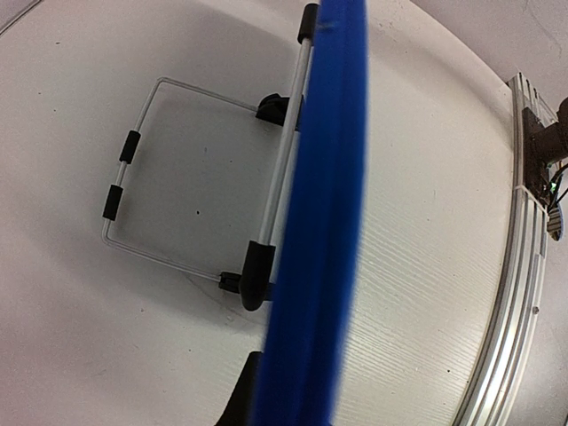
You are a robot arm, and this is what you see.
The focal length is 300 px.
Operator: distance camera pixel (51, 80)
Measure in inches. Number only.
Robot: 9.3
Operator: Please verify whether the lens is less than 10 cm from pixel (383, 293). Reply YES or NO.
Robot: NO.
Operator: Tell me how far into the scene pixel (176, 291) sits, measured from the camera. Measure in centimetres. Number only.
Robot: 22.0
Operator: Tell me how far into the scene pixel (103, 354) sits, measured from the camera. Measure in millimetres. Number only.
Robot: 190
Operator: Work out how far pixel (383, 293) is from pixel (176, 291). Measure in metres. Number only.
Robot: 0.183
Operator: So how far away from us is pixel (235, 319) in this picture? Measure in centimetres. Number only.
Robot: 22.5
